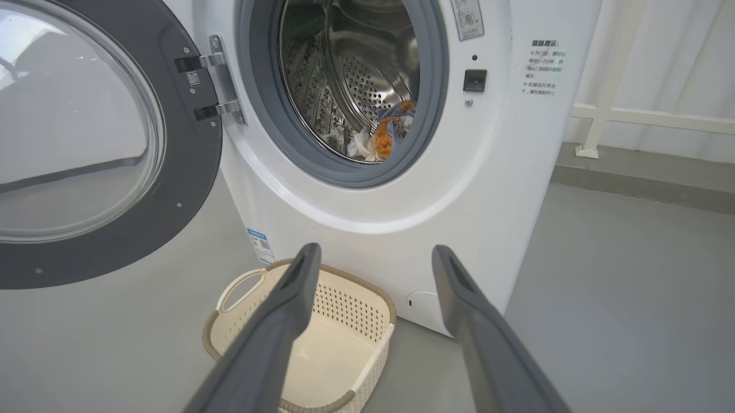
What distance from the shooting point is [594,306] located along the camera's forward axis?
565 mm

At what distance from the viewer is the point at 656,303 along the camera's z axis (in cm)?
55.6

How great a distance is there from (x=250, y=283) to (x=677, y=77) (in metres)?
1.31

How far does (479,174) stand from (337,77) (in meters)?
0.49

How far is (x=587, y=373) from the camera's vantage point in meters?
0.45

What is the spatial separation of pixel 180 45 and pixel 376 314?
51.4cm

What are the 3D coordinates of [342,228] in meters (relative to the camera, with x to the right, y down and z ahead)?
(-0.042, 0.041, 0.494)

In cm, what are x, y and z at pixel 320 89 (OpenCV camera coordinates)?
(-10.8, -26.8, 65.3)

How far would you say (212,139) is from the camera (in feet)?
1.53

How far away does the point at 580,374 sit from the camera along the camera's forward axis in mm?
455

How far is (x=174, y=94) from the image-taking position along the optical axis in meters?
0.40

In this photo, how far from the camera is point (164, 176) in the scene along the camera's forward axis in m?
0.43

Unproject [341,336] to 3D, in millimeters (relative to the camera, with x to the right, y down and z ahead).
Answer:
(-49, 260, 555)

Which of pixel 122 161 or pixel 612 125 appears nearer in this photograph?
pixel 122 161

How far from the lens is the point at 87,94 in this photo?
13.01 inches

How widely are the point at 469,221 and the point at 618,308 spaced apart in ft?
1.54

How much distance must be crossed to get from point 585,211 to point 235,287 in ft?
3.13

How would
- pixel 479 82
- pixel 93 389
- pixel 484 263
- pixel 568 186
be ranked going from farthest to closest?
pixel 568 186 > pixel 93 389 > pixel 484 263 > pixel 479 82

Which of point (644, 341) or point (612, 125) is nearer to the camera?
point (644, 341)

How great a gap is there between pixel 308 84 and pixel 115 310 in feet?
2.31

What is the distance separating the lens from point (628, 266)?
2.138 feet

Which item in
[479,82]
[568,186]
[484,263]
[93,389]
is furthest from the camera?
[568,186]
